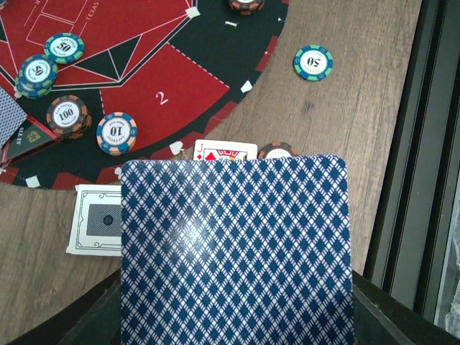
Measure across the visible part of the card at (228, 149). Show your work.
Actual size: about 6.2 cm
Edges: (194, 149), (256, 149)
Size in the image = 256 - 194 = 62 px
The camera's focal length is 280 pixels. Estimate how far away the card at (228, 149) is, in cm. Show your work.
Distance = focal length * actual size / size in the image = 280 * 6.2 / 62 = 28.0 cm
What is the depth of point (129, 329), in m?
0.072
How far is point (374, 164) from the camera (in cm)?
27.1
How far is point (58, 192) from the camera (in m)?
0.284
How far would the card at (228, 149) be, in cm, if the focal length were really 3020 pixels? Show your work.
Distance = focal length * actual size / size in the image = 3020 * 6.2 / 62 = 302.0 cm
